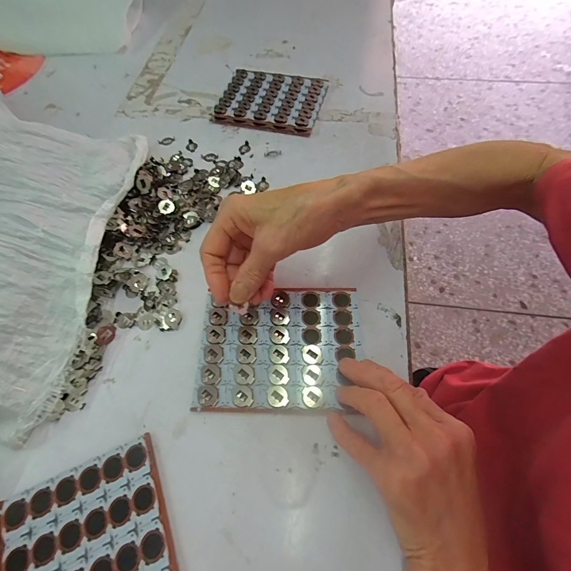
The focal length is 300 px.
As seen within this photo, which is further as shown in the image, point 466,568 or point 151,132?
point 151,132

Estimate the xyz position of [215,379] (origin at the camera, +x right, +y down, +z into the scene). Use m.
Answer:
(-0.061, 0.081, 0.260)

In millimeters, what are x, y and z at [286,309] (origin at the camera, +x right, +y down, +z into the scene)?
(1, 23, 290)

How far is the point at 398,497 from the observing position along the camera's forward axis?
0.19 meters

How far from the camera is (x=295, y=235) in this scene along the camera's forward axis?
8.46 inches

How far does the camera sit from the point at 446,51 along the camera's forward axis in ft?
6.52

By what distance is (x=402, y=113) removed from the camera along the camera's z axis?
1691 mm

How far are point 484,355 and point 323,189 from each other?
1.11 meters

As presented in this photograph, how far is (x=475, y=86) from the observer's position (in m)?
1.79

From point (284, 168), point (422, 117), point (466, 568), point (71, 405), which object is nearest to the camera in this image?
point (466, 568)

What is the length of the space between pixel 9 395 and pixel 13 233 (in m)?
0.14

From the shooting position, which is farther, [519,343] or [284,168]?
[519,343]

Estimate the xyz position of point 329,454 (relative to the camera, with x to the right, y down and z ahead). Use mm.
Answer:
(35, 133, 237)

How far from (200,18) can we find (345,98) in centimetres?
38.3

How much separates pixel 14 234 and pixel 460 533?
413mm

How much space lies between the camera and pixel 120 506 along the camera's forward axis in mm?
222

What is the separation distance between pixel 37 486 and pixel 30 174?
274mm

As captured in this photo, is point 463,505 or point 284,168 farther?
point 284,168

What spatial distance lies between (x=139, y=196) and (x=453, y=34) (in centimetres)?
275.5

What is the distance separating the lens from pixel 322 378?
0.850 feet

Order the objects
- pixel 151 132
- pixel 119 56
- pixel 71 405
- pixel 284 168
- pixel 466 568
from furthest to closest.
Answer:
pixel 119 56, pixel 151 132, pixel 284 168, pixel 71 405, pixel 466 568

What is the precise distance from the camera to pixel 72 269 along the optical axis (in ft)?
0.92

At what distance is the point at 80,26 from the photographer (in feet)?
1.74
